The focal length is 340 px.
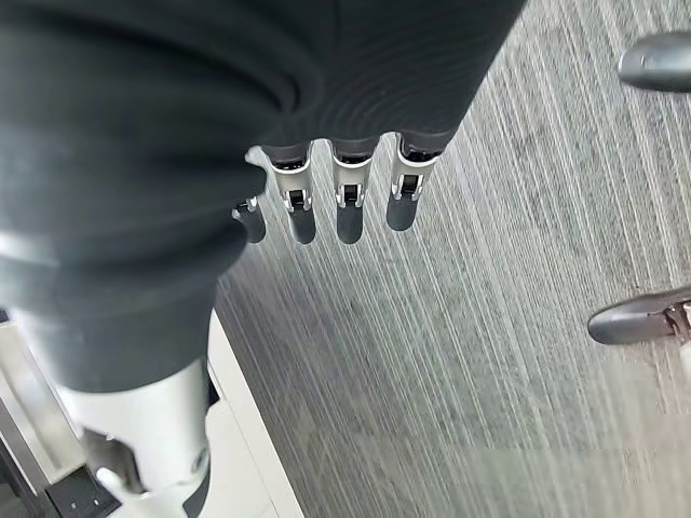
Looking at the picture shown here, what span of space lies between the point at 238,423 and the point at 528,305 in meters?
0.958

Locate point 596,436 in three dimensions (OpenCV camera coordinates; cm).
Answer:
(51.4, 30.9, 65.0)

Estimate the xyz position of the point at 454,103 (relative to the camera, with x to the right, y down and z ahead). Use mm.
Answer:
(29, -40, 79)

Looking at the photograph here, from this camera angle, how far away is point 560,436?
693 millimetres

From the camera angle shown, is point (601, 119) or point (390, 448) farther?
point (390, 448)

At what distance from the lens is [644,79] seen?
46.7 cm

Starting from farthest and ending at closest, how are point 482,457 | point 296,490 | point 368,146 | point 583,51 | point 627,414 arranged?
point 296,490, point 482,457, point 627,414, point 583,51, point 368,146

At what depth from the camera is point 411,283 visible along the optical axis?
795 mm

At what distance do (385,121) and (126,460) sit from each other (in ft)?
0.294

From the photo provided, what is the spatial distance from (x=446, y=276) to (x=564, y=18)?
46.3 centimetres

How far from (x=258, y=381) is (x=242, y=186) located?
1.285m

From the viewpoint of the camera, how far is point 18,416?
749mm

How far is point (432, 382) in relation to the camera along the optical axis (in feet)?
2.785

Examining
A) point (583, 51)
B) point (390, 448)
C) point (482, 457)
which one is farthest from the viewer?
point (390, 448)

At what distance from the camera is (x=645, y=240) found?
522mm

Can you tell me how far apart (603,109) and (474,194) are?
217mm

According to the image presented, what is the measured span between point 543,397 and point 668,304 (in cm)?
27.8

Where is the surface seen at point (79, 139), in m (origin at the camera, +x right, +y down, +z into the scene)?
(-0.030, -0.017, 0.042)

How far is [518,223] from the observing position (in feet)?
2.042

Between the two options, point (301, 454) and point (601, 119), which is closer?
point (601, 119)

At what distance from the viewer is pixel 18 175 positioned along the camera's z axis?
1.64 inches

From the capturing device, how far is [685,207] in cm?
48.2

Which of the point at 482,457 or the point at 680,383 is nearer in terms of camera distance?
the point at 680,383
